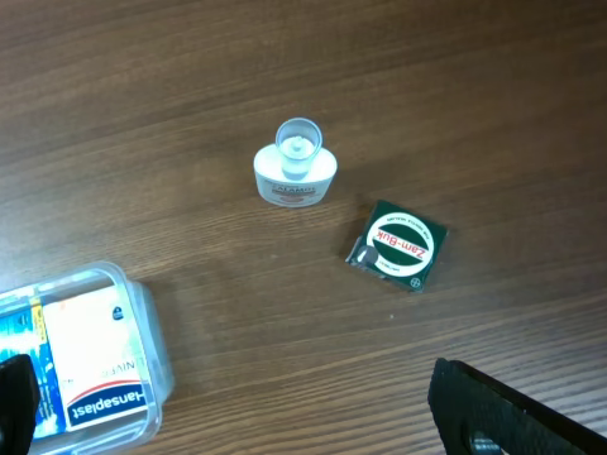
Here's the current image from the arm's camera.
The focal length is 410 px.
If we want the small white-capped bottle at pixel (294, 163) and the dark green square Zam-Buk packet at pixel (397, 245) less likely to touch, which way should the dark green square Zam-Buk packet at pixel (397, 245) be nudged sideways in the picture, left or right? right
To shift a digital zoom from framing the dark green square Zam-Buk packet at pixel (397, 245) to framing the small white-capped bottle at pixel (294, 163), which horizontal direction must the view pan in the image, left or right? left
